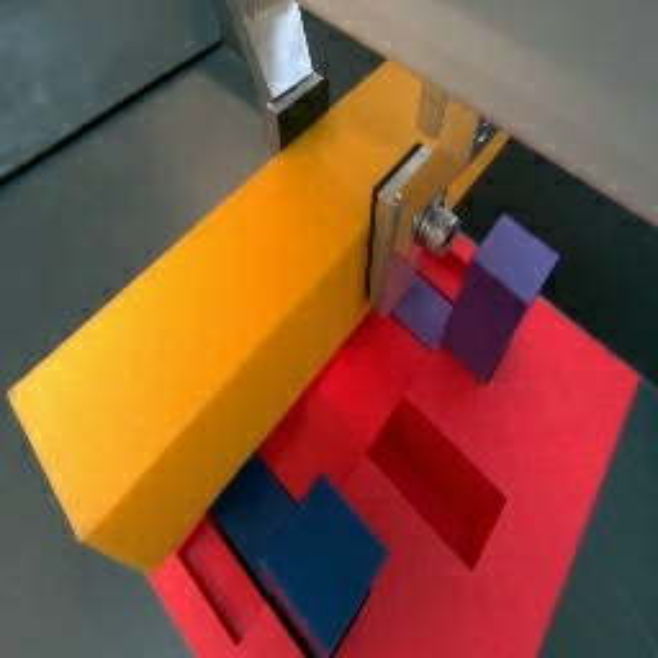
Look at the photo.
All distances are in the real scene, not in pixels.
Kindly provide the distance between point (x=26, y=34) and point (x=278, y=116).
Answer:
Approx. 36.7 cm.
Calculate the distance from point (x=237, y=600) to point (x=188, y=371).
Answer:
Approx. 12.0 cm.
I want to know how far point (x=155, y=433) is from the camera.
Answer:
Approx. 8.8 cm.
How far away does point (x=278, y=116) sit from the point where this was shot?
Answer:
Approx. 12.4 cm.
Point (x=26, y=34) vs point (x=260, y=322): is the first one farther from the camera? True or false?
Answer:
True.
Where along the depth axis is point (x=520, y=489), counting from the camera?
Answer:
Approx. 19.4 cm.
